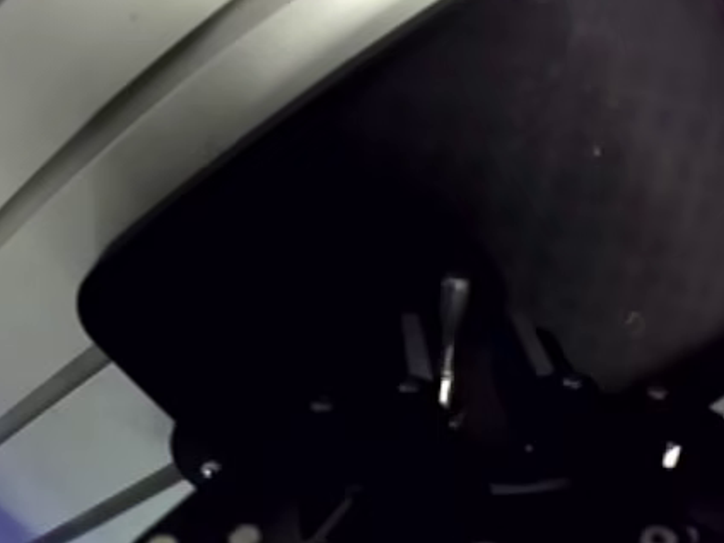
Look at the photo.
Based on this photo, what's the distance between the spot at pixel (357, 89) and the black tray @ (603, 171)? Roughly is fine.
7 cm.
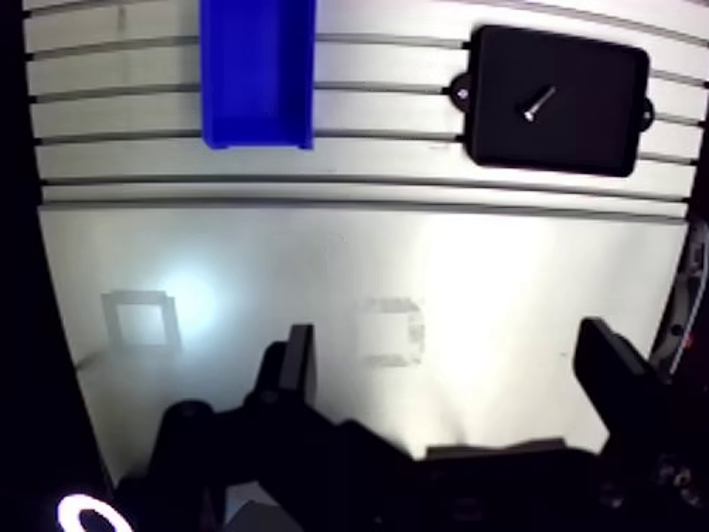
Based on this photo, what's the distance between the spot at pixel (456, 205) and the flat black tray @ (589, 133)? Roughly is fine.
17 cm.
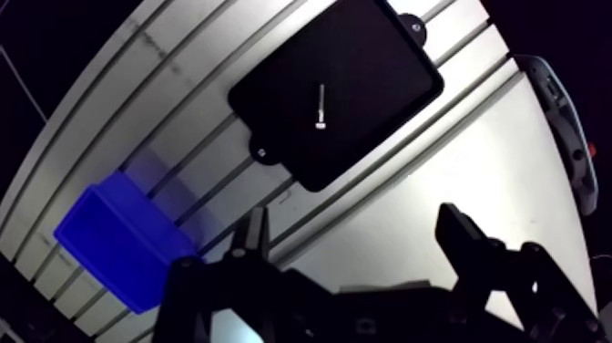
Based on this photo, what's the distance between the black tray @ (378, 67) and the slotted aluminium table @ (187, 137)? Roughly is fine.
23 cm.
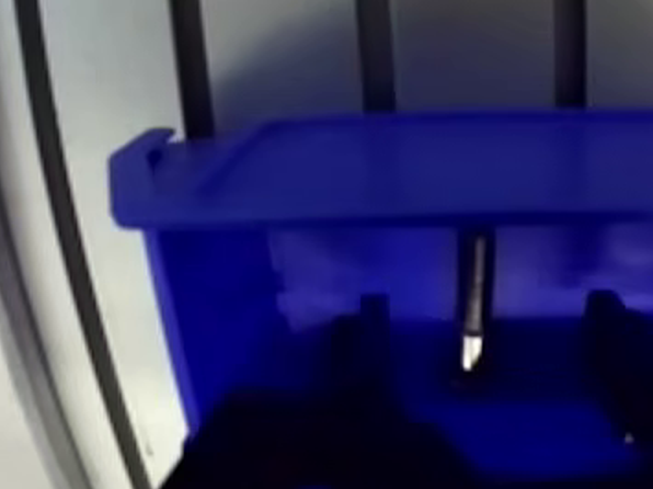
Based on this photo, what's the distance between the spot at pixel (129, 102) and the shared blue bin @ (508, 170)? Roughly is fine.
11 cm.
